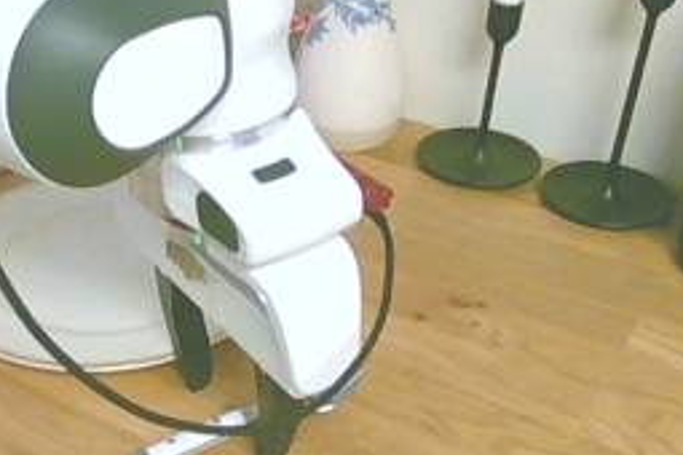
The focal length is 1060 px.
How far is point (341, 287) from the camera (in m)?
0.49
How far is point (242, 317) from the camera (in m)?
0.54
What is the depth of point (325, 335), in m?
0.50
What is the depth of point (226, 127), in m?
0.48
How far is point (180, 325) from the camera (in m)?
0.65
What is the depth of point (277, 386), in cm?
56.4
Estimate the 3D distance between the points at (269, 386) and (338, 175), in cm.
12.7
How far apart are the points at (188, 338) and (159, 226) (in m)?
0.09
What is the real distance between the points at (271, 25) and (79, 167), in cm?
11.9
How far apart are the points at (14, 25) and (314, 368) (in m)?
0.21
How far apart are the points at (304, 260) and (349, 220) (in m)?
0.03
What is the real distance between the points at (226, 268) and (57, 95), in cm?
17.7
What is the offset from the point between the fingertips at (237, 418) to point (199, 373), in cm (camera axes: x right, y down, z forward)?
-2.3, -2.8, 2.1
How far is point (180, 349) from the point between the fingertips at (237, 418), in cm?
5.6
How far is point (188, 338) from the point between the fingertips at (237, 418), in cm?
5.8
